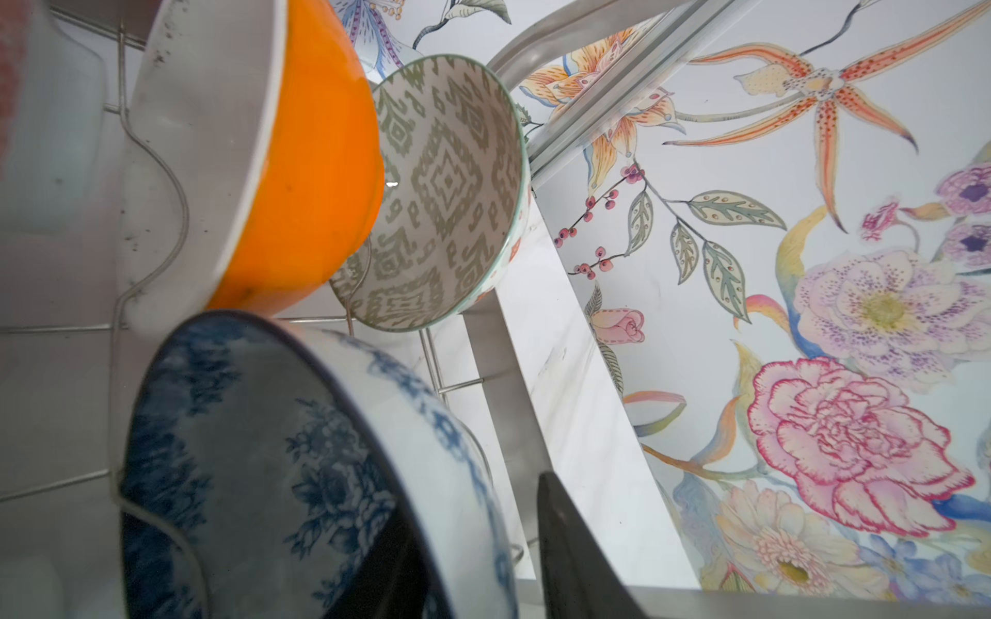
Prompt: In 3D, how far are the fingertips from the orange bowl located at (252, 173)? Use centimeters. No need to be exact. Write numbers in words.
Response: nine centimetres

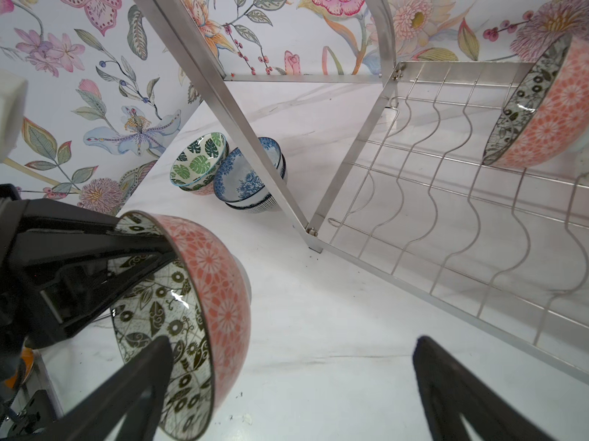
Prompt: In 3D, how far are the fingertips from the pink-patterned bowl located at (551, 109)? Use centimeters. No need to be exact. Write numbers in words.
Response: twenty-seven centimetres

